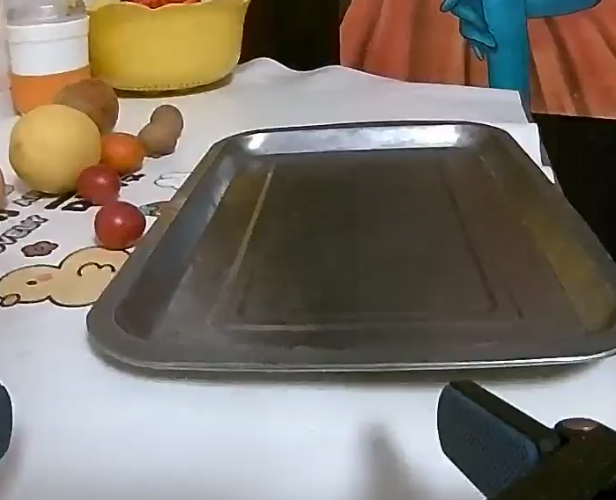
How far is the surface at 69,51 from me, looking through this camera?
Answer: Around 571 mm.
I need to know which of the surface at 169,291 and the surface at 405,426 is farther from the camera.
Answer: The surface at 169,291.
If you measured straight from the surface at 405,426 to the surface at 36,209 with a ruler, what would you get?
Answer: Around 270 mm.
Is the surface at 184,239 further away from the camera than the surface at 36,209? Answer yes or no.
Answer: No.
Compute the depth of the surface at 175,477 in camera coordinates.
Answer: Around 173 mm.
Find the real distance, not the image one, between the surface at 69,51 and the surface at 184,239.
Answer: Around 350 mm.
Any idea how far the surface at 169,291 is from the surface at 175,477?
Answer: Around 115 mm.
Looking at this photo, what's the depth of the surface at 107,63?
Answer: Around 642 mm.
